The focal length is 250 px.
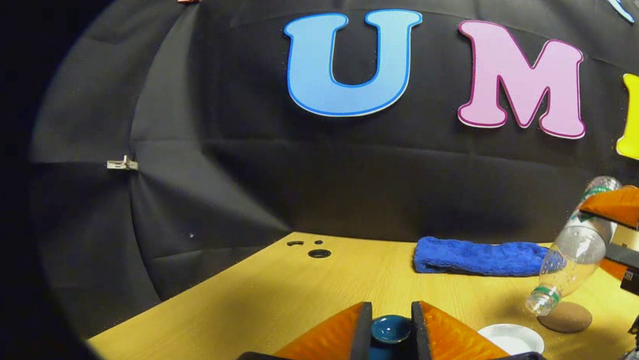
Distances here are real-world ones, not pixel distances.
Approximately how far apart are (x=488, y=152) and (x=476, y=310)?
1.182 feet

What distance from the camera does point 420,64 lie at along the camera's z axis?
1.398 ft

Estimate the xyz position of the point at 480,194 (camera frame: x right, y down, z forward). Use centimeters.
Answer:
(35.2, 3.5, 45.5)

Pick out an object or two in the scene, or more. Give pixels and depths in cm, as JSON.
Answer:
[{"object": "wooden table", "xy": [262, 302], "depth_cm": 33.9}, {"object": "dark teal teacup lid", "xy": [391, 329], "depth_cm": 10.6}, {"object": "white teacup", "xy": [510, 338], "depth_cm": 16.3}, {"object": "round brown coaster", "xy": [564, 316], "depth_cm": 15.5}, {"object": "folded blue towel", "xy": [478, 258], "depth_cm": 40.8}, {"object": "bottle", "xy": [571, 256], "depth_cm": 12.2}]

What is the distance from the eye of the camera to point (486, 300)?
278 mm

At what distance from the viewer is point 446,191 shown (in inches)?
19.06

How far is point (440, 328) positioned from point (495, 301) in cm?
30.9

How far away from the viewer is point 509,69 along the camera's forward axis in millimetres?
350

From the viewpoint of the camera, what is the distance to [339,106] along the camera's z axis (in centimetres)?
49.5

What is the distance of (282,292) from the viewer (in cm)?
37.1

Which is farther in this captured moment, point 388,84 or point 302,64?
point 302,64

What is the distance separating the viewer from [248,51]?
0.546m

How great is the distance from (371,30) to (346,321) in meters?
0.570

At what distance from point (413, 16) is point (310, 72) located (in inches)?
10.74

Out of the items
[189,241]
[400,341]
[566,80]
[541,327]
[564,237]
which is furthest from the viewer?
[189,241]

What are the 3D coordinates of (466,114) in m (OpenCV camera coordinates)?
(0.287, -0.157, 0.413)

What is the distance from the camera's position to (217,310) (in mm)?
304

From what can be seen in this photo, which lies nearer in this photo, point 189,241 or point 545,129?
point 545,129
